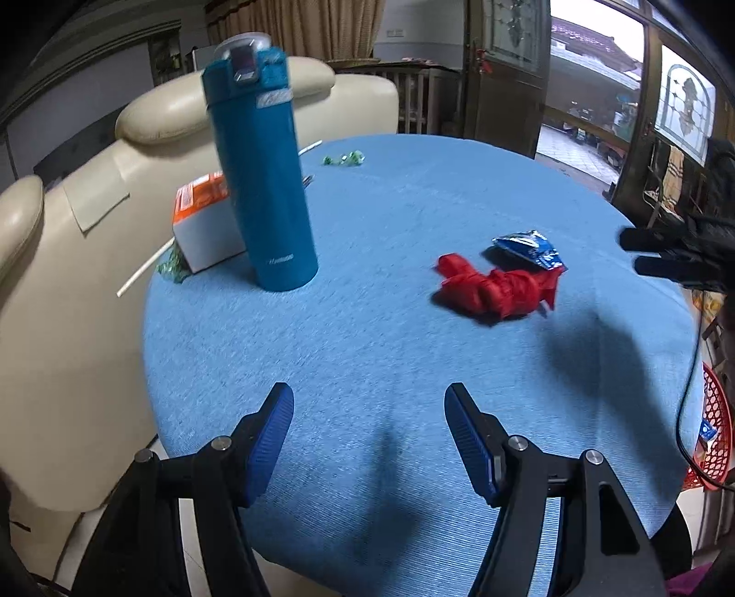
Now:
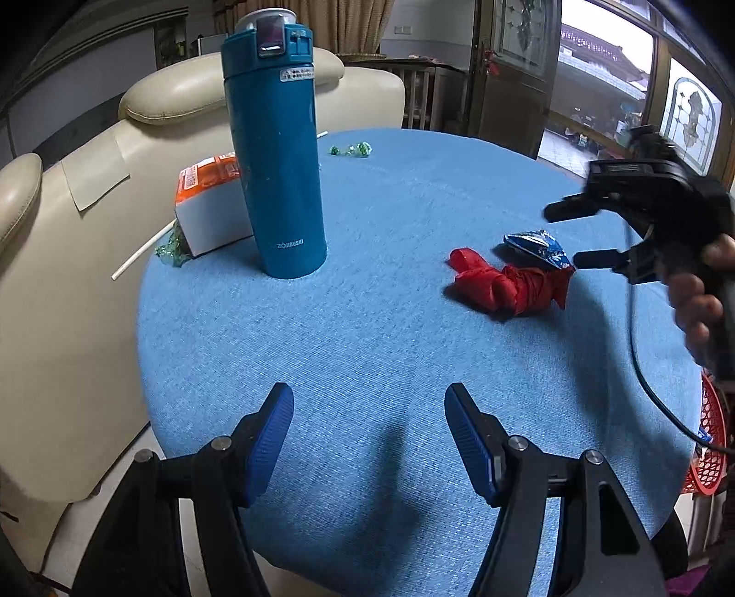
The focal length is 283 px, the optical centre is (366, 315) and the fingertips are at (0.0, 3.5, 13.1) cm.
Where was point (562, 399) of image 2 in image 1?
[550, 400]
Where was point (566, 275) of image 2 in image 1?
[555, 276]
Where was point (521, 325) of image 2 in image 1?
[508, 328]
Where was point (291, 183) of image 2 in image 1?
[277, 201]
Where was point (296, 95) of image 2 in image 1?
[273, 117]
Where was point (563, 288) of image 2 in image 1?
[552, 289]
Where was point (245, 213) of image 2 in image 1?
[236, 230]
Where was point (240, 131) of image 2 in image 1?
[224, 154]
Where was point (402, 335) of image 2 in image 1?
[389, 342]
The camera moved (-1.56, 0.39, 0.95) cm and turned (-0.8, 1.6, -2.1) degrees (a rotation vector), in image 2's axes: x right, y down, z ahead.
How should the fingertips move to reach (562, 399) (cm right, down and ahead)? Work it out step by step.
In image 1: (550, 400)
Lens distortion: too large to triangulate
Depth by eye: about 17.1 cm
Right of the camera: about 14.9 cm
Down from the camera: about 6.4 cm
Offset = (right, down, depth) - fingertips = (14.9, 6.4, 17.1) - (0.0, 3.5, 13.1) = (14.9, 2.9, 4.0) cm
Is that point where the fingertips would close? no
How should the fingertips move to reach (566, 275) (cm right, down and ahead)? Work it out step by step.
In image 1: (555, 276)
Lens distortion: too large to triangulate
Depth by eye: about 21.0 cm
Right of the camera: about 18.2 cm
Down from the camera: about -3.7 cm
Offset = (right, down, depth) - fingertips = (18.2, -3.7, 21.0) - (0.0, 3.5, 13.1) = (18.2, -7.2, 7.9) cm
Is that point where the fingertips would close? no
